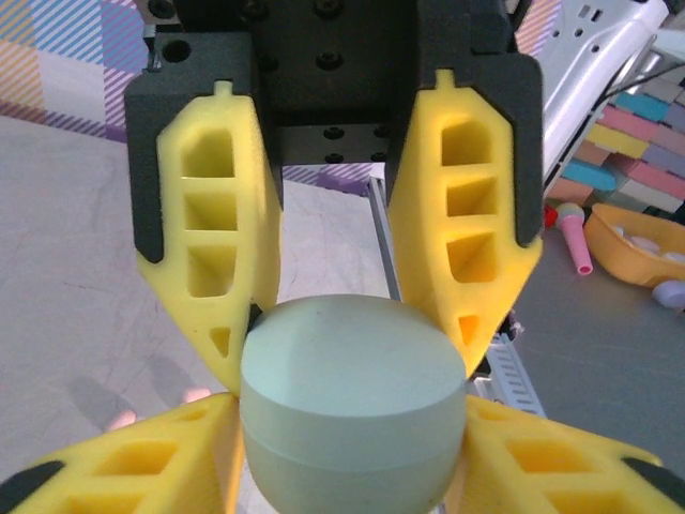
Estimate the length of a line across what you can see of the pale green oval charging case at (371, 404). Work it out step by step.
Real size ≈ 3.7 cm
Edge pixels: (241, 404), (465, 404)
Size in pixels = 465 − 241 = 224 px
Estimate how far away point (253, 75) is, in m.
0.088
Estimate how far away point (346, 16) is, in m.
0.091
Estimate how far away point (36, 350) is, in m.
0.325
